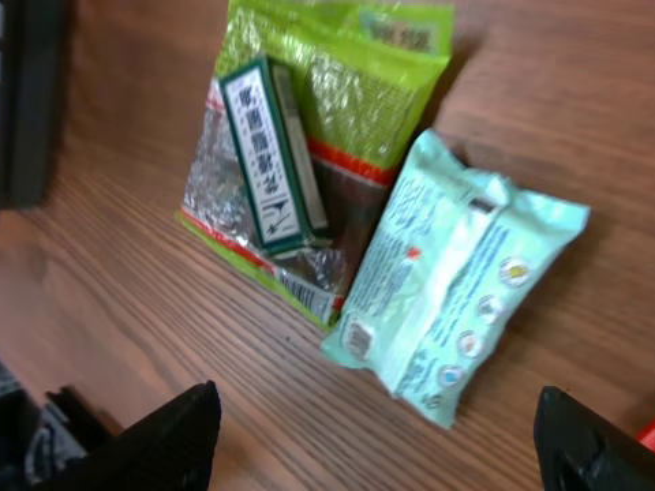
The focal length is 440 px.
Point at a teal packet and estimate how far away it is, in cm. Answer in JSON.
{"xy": [472, 233], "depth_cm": 18.7}
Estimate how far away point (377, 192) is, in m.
0.22
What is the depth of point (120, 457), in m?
0.06
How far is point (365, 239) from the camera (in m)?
0.23
